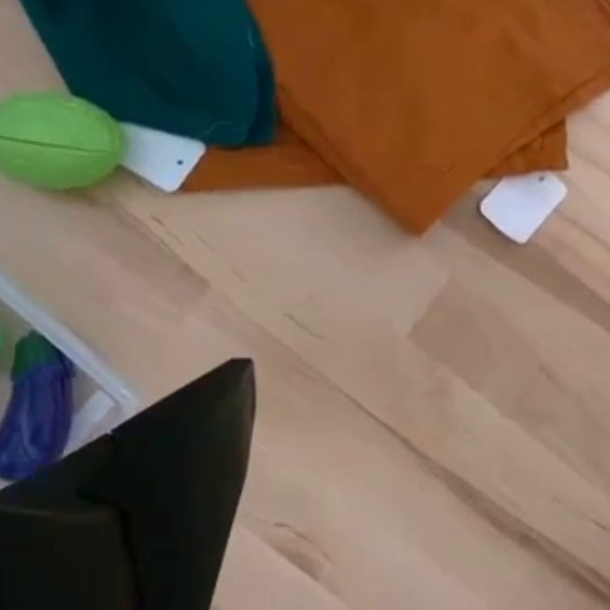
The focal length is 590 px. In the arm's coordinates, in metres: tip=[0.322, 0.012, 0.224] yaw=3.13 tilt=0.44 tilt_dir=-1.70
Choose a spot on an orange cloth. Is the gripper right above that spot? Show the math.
Orange cloth: at (442, 53)
Where the gripper would land: (375, 348)
Error right in the picture ~ 0.038 m
Error up in the picture ~ 0.174 m
Picture right, in the arm's axes = (cos(yaw), sin(yaw)) = (cos(3.13), sin(3.13)) = (-1.000, 0.012)
Picture up, in the arm's axes = (-sin(yaw), cos(yaw)) = (-0.012, -1.000)
Move = error right * picture right + error up * picture up = 0.038 * (-1.000, 0.012) + 0.174 * (-0.012, -1.000) = (-0.040, -0.174) m
New position = tip + move = (0.322, 0.012) + (-0.040, -0.174) = (0.282, -0.162) m
Distance to move = sqrt((-0.040)**2 + (-0.174)**2) = 0.179 m
Lined up (within 0.02 m)? 0.179 >= 0.02, so no
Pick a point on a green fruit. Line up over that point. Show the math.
Green fruit: at (49, 138)
Where the gripper would land: (375, 348)
Error right in the picture ~ -0.164 m
Error up in the picture ~ 0.103 m
Picture right, in the arm's axes = (cos(yaw), sin(yaw)) = (cos(3.13), sin(3.13)) = (-1.000, 0.012)
Picture up, in the arm's axes = (-sin(yaw), cos(yaw)) = (-0.012, -1.000)
Move = error right * picture right + error up * picture up = -0.164 * (-1.000, 0.012) + 0.103 * (-0.012, -1.000) = (0.163, -0.105) m
New position = tip + move = (0.322, 0.012) + (0.163, -0.105) = (0.485, -0.093) m
Distance to move = sqrt(0.163**2 + (-0.105)**2) = 0.194 m
Lined up to begin with (within 0.02 m)? 0.194 >= 0.02, so no
